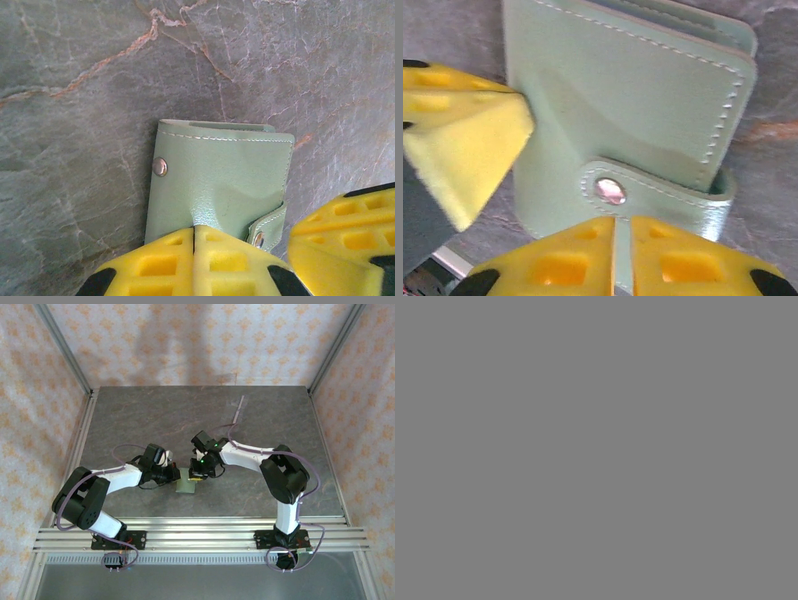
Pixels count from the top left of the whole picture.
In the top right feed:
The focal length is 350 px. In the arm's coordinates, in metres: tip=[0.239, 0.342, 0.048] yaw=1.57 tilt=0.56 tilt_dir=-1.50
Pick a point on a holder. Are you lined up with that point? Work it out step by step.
Holder: pixel (619, 95)
Spot straight below the gripper: (642, 208)
Error right in the image: about -0.010 m
Error up in the image: about 0.034 m
Image right, in the arm's axes = (cos(yaw), sin(yaw)) = (cos(1.57), sin(1.57)) = (0.001, 1.000)
Image up, in the arm's axes = (-sin(yaw), cos(yaw)) = (-1.000, 0.001)
Move = error right * image right + error up * image up = -0.010 * (0.001, 1.000) + 0.034 * (-1.000, 0.001) = (-0.034, -0.010) m
Goal = tip + move = (0.239, 0.342) + (-0.034, -0.010) = (0.205, 0.332) m
Length of the move = sqrt((-0.034)^2 + (-0.010)^2) = 0.035 m
Lined up (within 0.02 m)? 0.035 >= 0.02, so no
